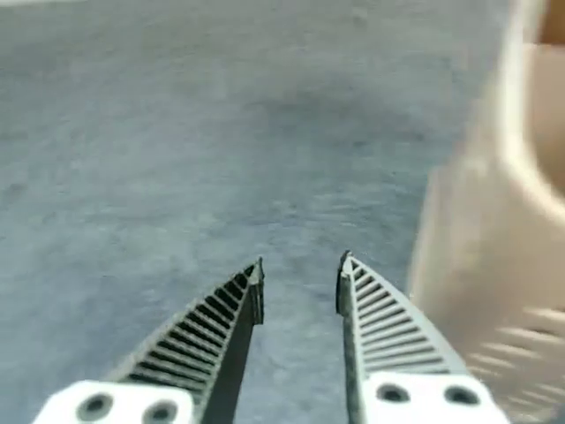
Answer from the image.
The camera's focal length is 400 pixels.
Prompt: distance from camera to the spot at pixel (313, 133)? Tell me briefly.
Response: The depth is 0.285 m.

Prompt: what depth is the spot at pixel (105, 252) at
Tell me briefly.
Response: I'd estimate 0.252 m.

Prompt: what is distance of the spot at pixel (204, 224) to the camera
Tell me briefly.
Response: Depth: 0.254 m.

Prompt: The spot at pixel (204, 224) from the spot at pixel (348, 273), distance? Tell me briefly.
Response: Somewhere around 0.152 m.

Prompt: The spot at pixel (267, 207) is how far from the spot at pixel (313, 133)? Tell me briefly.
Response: The distance is about 0.069 m.

